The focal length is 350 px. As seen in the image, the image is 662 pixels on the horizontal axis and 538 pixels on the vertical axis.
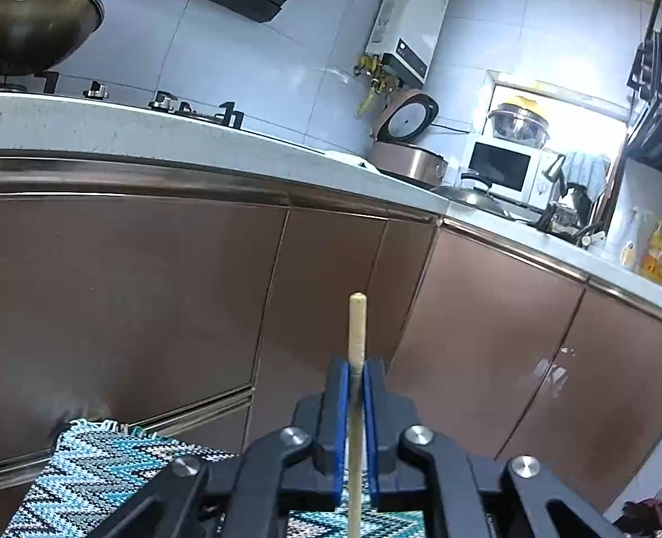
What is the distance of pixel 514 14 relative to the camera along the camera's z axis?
117.9 cm

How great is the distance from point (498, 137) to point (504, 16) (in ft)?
2.268

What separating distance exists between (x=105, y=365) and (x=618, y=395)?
1.093 metres

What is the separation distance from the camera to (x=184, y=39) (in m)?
0.708

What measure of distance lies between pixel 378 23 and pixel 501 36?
0.639 metres

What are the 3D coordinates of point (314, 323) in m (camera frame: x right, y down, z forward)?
(-0.031, 0.101, 0.636)

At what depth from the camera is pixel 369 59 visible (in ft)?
3.942

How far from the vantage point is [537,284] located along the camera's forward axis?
2.581 ft

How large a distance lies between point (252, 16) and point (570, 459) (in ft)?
5.166

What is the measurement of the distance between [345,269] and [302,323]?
130 millimetres

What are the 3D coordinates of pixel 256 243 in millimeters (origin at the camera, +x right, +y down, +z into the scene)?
(-98, -34, 450)

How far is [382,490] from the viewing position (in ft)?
0.211

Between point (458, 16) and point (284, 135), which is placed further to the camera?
point (458, 16)

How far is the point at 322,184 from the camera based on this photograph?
0.493 meters

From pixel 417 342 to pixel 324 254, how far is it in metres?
0.560

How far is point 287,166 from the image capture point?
0.429m

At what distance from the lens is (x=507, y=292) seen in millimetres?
836

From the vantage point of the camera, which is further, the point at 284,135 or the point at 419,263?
the point at 284,135

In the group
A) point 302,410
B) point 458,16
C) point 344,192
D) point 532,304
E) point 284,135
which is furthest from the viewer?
point 458,16

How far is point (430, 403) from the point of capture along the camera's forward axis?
986 millimetres

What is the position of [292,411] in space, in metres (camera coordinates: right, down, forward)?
(-0.084, 0.301, 0.690)

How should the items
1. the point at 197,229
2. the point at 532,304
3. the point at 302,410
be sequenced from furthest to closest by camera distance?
the point at 532,304 → the point at 197,229 → the point at 302,410

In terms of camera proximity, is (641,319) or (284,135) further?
(284,135)
